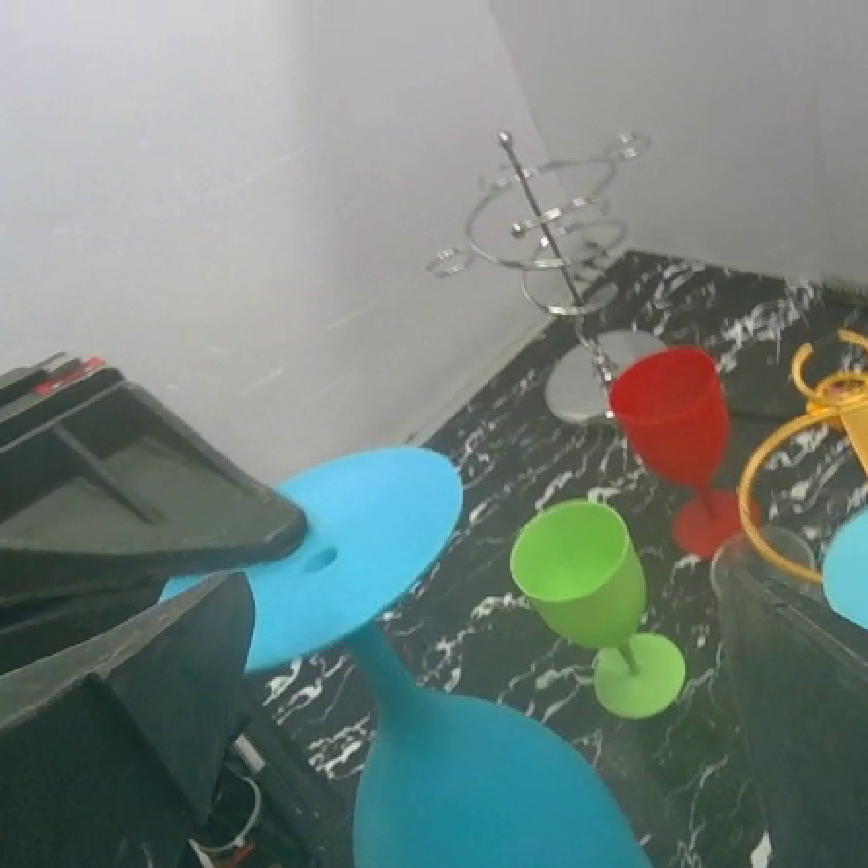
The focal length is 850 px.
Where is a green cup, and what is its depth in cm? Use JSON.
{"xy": [641, 680], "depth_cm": 66.4}
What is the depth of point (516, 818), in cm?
21.5
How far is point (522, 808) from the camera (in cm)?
21.7
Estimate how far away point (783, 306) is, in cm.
89.9
